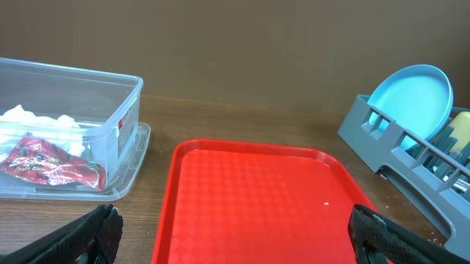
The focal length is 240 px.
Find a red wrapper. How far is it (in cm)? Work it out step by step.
Pixel: (40, 163)
Endpoints: (9, 155), (105, 174)
Size in the image = sqrt((105 - 9)^2 + (174 - 155)^2) = 98 px
True size ≈ 11.8 cm
Distance from the camera = focal length * true size / size in the image = 240 * 11.8 / 98 = 28.9 cm
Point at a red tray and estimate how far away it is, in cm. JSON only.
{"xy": [261, 199], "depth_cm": 34.8}
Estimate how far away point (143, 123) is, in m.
0.44
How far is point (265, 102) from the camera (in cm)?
64.2
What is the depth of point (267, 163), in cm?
42.4
